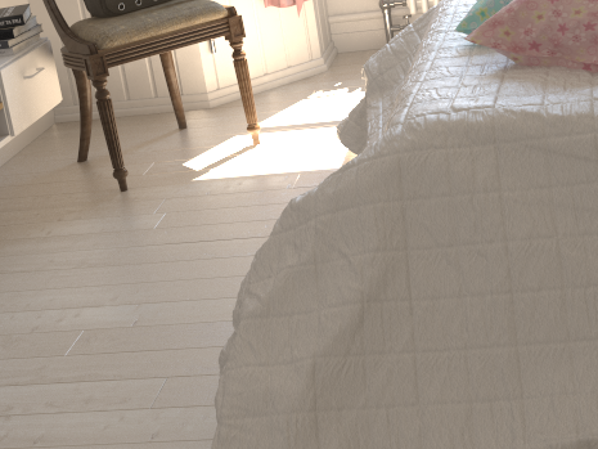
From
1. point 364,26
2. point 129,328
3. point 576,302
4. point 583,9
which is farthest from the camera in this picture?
point 364,26

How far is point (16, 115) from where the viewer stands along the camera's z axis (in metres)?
3.23

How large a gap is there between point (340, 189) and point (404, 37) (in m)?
1.13

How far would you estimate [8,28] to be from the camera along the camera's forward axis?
3.29 m

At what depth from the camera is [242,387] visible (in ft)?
5.97

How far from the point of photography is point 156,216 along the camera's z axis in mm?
3154

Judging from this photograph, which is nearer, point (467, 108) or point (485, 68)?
point (467, 108)

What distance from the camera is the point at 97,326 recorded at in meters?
2.57

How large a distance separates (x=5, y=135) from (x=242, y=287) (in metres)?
1.44

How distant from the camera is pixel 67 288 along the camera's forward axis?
2.79 meters

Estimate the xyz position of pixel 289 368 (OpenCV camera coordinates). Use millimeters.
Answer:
(-13, 222, 1825)

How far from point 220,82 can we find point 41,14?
0.70 metres

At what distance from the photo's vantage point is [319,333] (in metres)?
1.83

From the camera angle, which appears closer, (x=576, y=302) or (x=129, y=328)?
(x=576, y=302)

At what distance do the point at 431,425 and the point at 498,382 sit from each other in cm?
12

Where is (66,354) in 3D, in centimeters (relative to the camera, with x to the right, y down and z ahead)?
(-49, 27, 247)

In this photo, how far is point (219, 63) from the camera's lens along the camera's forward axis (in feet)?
13.5

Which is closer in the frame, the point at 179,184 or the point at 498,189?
the point at 498,189

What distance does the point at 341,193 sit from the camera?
1.90 meters

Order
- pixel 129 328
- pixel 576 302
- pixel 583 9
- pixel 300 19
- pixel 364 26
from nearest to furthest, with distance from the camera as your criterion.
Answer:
pixel 576 302
pixel 583 9
pixel 129 328
pixel 300 19
pixel 364 26

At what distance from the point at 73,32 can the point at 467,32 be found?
148 cm

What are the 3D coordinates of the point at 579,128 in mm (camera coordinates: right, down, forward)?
(452, -154, 1809)

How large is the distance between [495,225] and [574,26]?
0.46 metres
